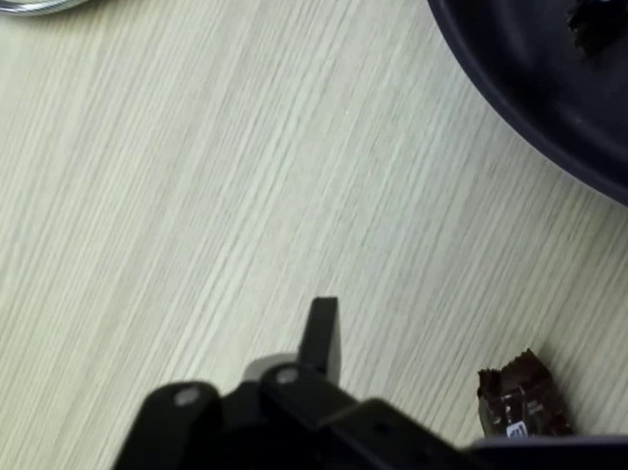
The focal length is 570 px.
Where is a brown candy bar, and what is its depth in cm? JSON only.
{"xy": [524, 399], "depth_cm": 21.8}
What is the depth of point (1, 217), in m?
0.339
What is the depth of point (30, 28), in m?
0.344
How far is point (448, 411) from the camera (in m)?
0.243
